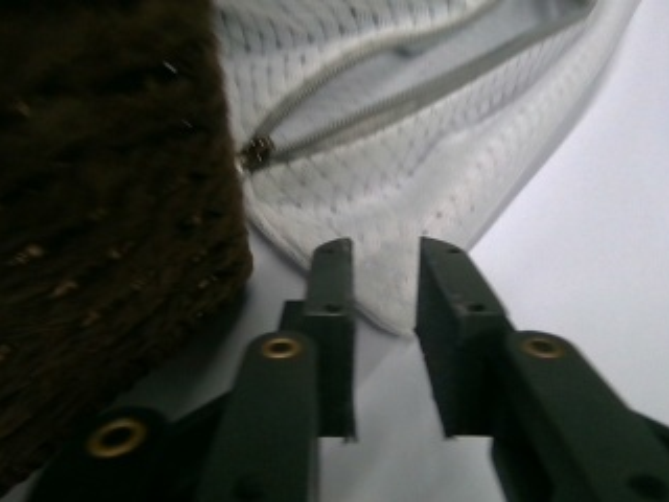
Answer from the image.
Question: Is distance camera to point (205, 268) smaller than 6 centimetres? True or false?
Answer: false

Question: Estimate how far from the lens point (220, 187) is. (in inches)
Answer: roughly 3 inches

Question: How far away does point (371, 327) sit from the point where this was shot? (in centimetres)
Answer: roughly 11 centimetres

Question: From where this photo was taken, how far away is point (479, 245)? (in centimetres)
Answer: roughly 13 centimetres

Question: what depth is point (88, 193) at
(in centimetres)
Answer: roughly 7 centimetres

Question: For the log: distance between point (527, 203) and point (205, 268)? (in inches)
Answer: roughly 4 inches

